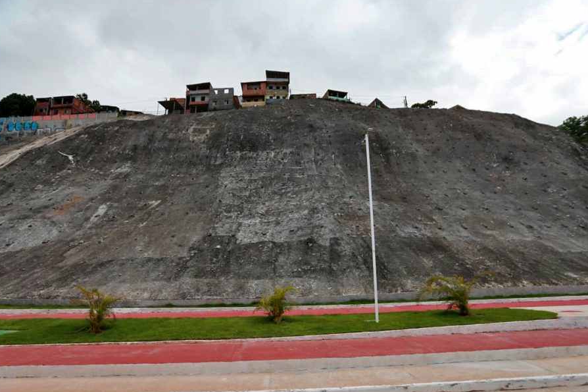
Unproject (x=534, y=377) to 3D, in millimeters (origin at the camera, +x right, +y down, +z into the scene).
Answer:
(4456, 3355, 6411)

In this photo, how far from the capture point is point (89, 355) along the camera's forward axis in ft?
28.4

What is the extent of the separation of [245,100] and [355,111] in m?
22.6

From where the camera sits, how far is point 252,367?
7.36m

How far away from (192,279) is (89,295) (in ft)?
27.3

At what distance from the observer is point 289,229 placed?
24.0 m

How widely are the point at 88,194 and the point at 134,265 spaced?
42.6 ft

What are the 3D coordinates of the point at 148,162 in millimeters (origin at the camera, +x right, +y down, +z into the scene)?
(-14443, -3302, 35119)

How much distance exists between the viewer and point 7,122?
45719 millimetres

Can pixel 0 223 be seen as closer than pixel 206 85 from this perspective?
Yes

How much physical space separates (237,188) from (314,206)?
24.2 feet

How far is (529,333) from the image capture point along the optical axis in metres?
9.89

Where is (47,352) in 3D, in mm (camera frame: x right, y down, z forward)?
(-6312, 4014, 8926)

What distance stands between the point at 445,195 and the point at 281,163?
14.5 metres

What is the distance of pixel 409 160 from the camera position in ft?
111

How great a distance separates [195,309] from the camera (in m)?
16.5

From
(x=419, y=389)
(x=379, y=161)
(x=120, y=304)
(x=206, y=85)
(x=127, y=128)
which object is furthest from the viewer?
(x=206, y=85)

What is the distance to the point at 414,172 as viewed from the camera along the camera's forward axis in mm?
32109

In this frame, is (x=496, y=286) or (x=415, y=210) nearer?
(x=496, y=286)

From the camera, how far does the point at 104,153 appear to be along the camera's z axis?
36.6 meters

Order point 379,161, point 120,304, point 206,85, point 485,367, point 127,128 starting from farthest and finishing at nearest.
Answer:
point 206,85, point 127,128, point 379,161, point 120,304, point 485,367

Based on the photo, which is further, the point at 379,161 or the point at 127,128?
the point at 127,128

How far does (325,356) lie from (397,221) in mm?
18109
